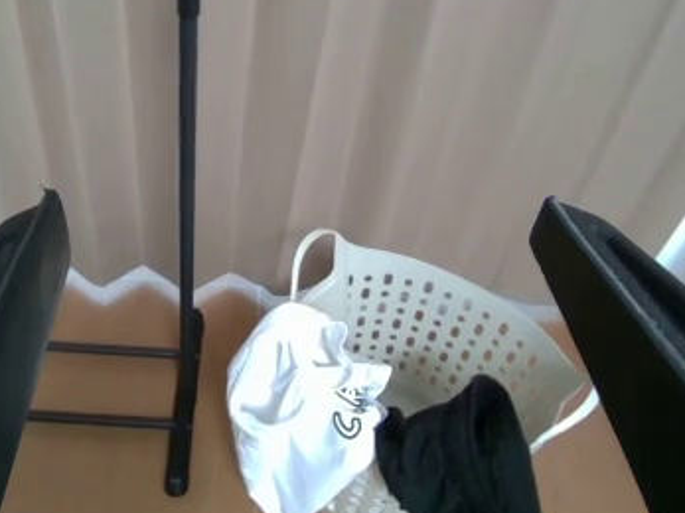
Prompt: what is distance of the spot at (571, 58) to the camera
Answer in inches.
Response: Around 44.6 inches.

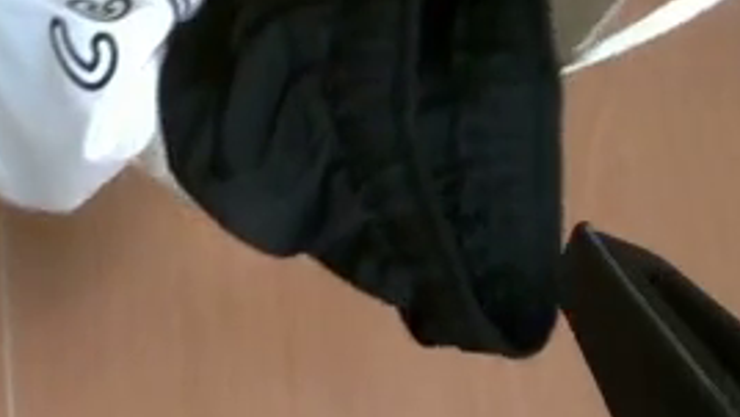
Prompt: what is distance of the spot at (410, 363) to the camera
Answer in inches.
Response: Around 30.3 inches.

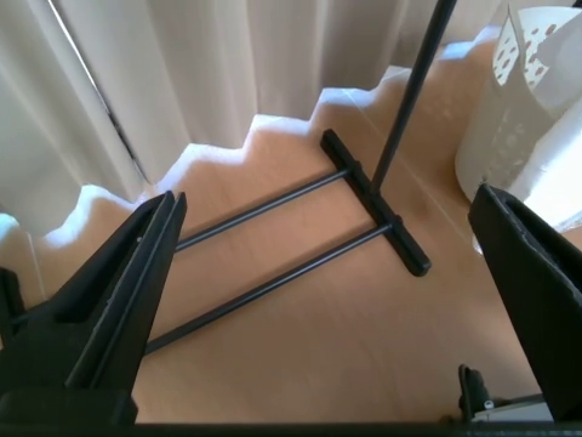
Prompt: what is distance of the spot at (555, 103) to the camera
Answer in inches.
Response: Around 22.9 inches.

